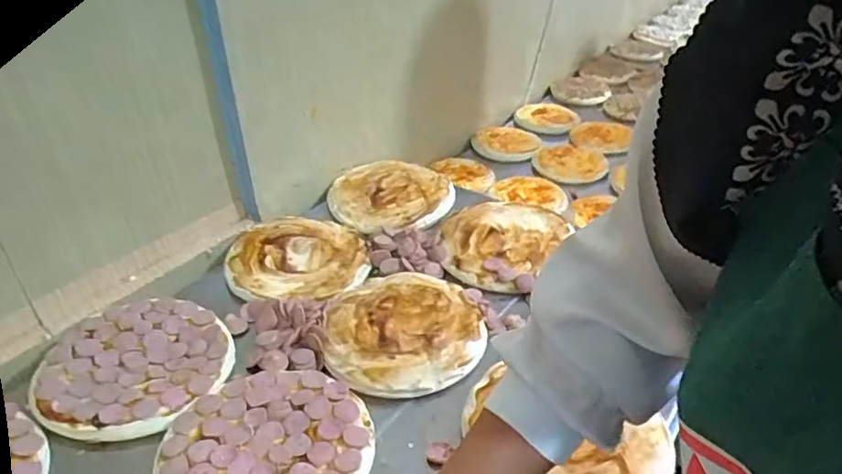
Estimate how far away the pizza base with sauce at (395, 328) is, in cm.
71.3
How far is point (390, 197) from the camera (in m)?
0.950
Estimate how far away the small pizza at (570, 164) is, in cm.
122.2
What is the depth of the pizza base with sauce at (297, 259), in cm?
82.6
